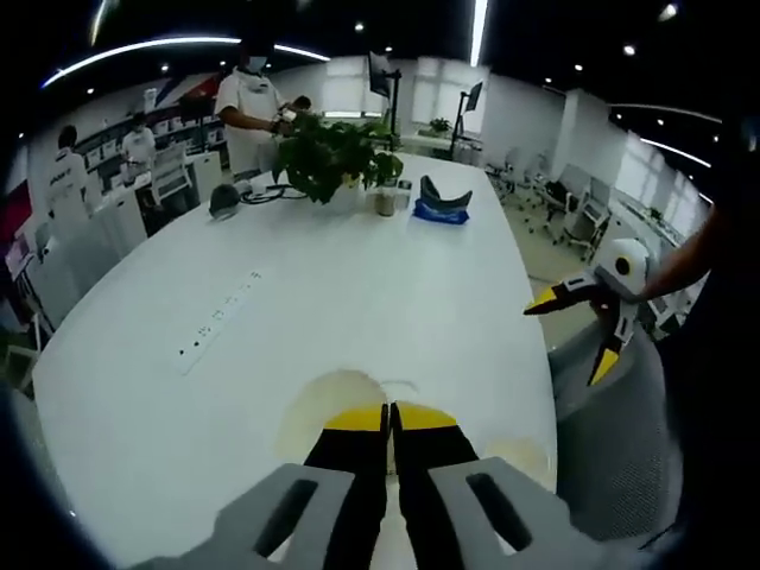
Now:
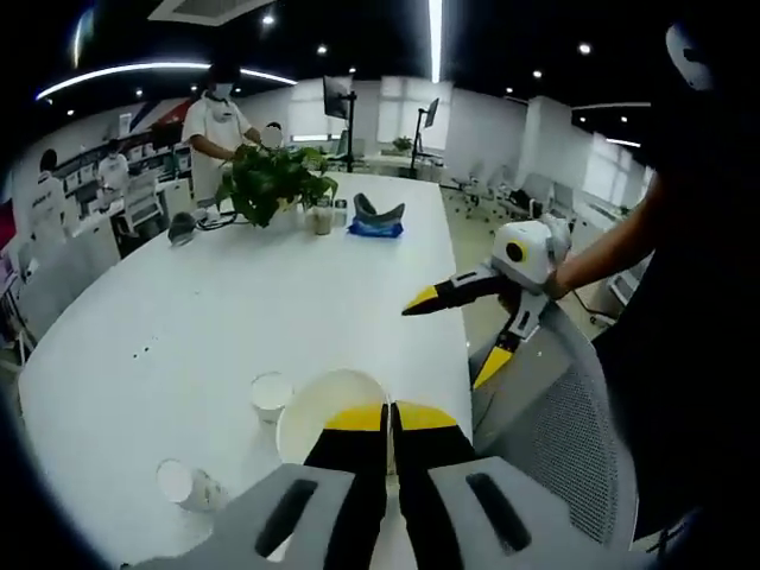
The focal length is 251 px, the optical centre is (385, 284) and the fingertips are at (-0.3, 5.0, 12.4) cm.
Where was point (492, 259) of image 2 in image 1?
[596, 268]
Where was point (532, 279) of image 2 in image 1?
[632, 291]
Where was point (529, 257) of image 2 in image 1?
[633, 271]
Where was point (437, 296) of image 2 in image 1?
[556, 298]
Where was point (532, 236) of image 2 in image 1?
[636, 254]
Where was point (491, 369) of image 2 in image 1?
[603, 369]
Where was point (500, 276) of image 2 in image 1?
[602, 284]
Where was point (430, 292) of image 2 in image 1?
[549, 294]
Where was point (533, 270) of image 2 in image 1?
[634, 283]
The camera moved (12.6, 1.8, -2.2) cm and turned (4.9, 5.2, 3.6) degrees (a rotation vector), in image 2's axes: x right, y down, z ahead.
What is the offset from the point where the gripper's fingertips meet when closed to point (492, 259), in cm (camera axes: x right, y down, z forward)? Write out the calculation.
In image 1: (596, 268)
Lens distortion: too large to triangulate
Depth ≈ 29.1 cm
Right of the camera ≈ 13.2 cm
Down from the camera ≈ -3.1 cm
From the fingertips = (right, down, depth) − fingertips = (13.2, -3.1, 29.1) − (-0.3, 5.0, 12.4) = (13.5, -8.1, 16.7) cm
Would the fingertips close on that exact spot? no
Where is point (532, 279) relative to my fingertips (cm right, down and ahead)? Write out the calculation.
In image 1: (632, 291)
Lens distortion: too large to triangulate
Depth ≈ 23.9 cm
Right of the camera ≈ 15.9 cm
Down from the camera ≈ -0.5 cm
From the fingertips = (right, down, depth) − fingertips = (15.9, -0.5, 23.9) − (-0.3, 5.0, 12.4) = (16.2, -5.5, 11.5) cm
Would the fingertips close on that exact spot? no
